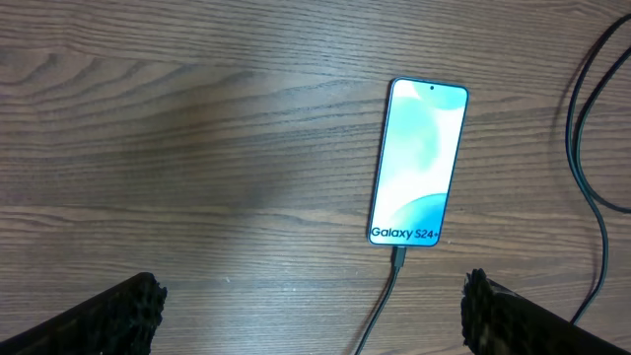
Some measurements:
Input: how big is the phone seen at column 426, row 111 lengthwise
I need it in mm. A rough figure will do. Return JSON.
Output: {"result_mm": 157}
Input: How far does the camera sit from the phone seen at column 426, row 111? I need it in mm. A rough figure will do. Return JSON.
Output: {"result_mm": 290}
